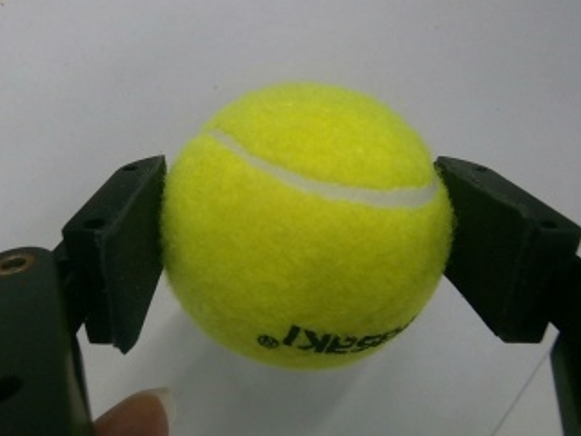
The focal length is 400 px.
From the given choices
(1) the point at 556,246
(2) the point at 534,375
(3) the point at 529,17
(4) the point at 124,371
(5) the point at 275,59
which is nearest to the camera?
(1) the point at 556,246

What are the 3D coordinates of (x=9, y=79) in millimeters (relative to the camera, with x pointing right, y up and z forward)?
(-132, 66, 179)

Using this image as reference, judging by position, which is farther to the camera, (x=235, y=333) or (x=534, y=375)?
(x=534, y=375)

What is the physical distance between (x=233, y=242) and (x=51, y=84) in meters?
0.16

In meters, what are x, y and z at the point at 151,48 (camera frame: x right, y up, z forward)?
(-0.069, 0.085, 0.193)

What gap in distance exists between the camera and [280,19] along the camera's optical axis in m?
0.21

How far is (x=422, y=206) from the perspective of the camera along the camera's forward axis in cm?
8.6

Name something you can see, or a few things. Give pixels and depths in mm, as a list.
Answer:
- tennis ball (305, 222): 78 mm

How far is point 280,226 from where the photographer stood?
0.08 meters

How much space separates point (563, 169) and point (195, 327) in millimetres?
192

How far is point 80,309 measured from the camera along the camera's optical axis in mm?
77

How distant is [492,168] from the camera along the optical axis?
7.71 inches

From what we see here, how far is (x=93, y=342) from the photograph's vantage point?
8.2cm

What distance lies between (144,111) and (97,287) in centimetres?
12.7

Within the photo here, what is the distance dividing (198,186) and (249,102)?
23 millimetres

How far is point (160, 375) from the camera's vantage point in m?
0.14

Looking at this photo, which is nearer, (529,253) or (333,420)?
(529,253)

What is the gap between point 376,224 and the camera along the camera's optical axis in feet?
0.26
